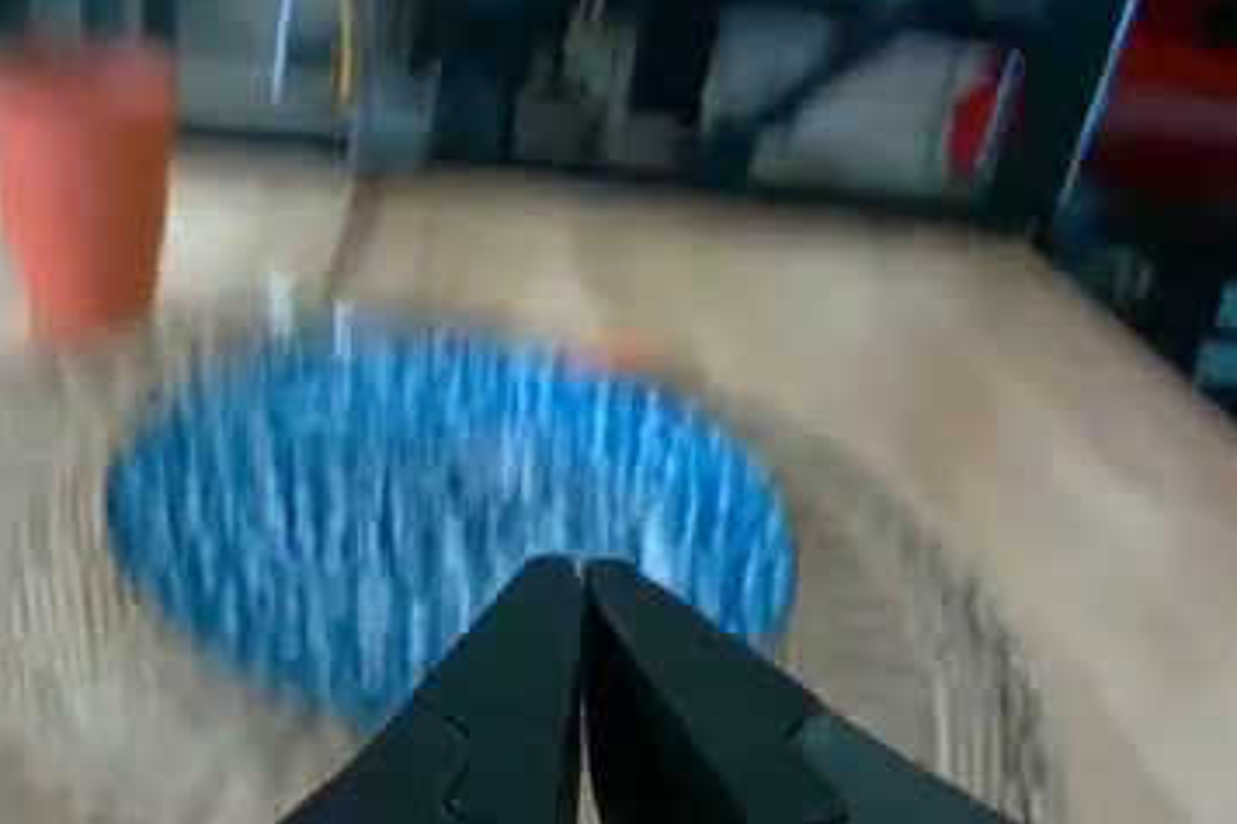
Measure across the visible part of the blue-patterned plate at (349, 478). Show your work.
Real size: about 20.3 cm
Opposite edges: (125, 569), (738, 445)
Apparent size = sqrt((738 - 125)^2 + (569 - 445)^2) = 625 px
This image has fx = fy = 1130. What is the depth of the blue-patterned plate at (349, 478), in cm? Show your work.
Distance = focal length * real size / apparent size = 1130 * 20.3 / 625 = 36.7 cm
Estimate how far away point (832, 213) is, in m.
0.685
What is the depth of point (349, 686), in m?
0.283
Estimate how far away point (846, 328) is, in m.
0.541
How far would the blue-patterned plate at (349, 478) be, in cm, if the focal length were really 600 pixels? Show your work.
Distance = focal length * real size / apparent size = 600 * 20.3 / 625 = 19.5 cm
